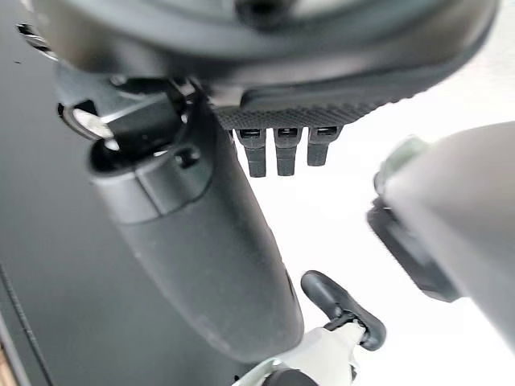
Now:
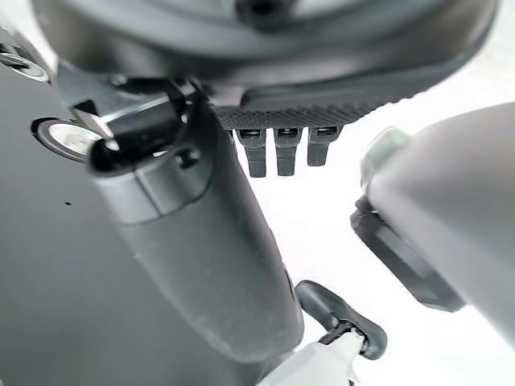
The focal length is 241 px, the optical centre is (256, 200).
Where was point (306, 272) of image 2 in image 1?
[311, 264]
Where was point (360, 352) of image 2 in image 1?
[361, 343]
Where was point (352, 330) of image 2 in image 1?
[354, 321]
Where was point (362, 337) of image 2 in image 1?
[363, 328]
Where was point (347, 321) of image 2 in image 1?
[350, 312]
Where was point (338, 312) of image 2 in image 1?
[342, 303]
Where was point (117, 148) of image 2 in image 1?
on the gripper
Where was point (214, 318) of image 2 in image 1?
on the gripper
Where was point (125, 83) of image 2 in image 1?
on the gripper
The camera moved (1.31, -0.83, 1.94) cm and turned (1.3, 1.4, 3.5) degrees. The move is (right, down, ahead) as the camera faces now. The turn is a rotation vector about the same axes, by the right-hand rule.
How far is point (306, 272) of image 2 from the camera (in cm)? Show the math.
Match in image 1: (311, 264)
Lens distortion: small
Corrected for the turn = (311, 264) rotated by (-1.3, -1.4, -3.5) degrees = (309, 266)
Disparity in y = 266 - 272 = -6 px, too small to triangulate
Depth: about 57.1 cm
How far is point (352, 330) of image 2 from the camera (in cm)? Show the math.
Match in image 1: (354, 321)
Lens distortion: small
Corrected for the turn = (354, 321) rotated by (-1.3, -1.4, -3.5) degrees = (356, 321)
Disparity in y = 321 - 330 = -9 px, too small to triangulate
Depth: about 51.1 cm
